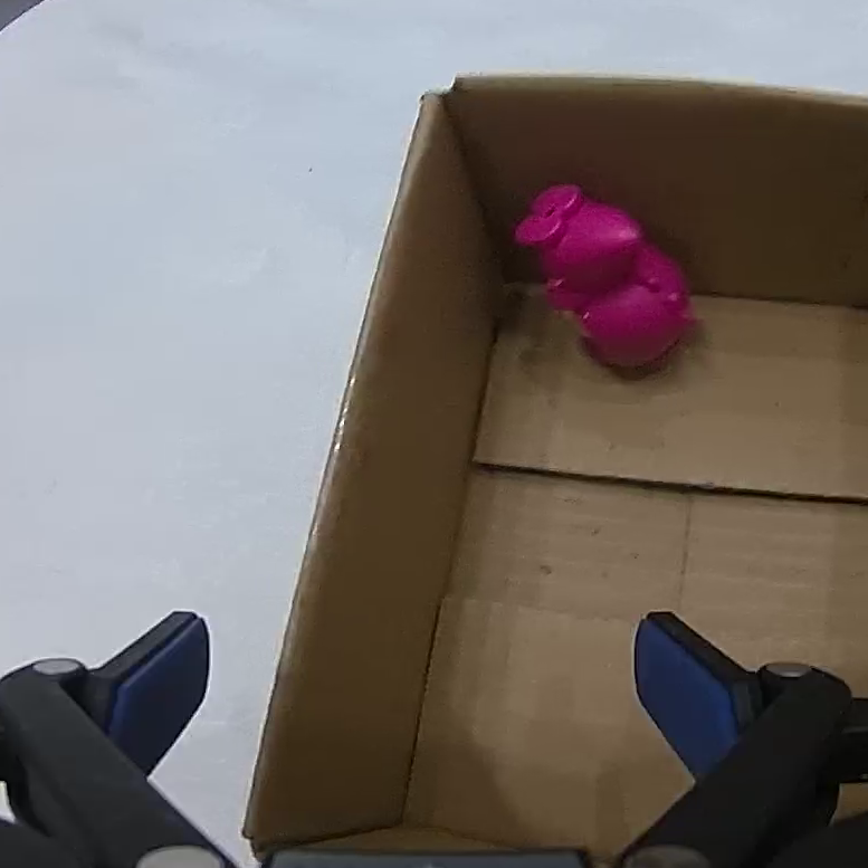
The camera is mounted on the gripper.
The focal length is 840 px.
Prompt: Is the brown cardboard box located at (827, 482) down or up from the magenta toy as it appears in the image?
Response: Down.

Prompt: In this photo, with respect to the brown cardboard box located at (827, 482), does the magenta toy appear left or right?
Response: Left.

